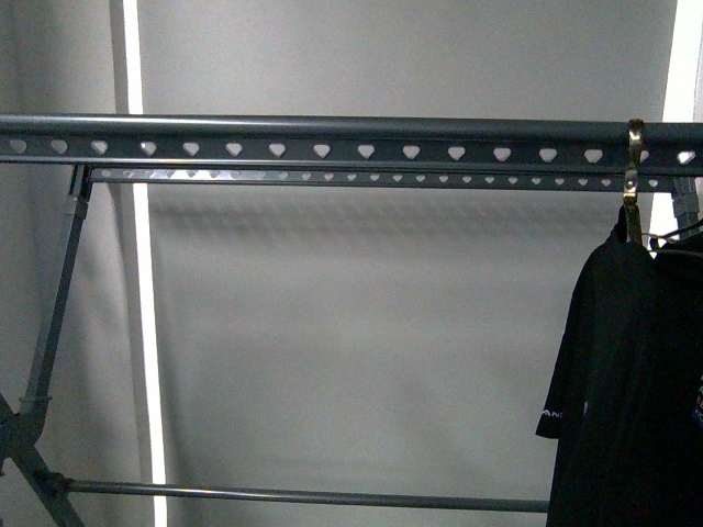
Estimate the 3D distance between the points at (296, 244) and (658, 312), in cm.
89.6
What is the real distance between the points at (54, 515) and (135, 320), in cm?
51.0
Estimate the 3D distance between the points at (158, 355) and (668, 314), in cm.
135.9
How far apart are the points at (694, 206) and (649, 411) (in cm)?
89.7
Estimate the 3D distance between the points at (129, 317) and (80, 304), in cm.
20.0
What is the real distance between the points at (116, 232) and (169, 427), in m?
0.643
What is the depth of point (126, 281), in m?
1.293
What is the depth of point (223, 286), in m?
1.509
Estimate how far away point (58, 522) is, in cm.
96.8
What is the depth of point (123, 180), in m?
1.127
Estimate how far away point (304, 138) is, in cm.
50.2
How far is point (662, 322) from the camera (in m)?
0.667
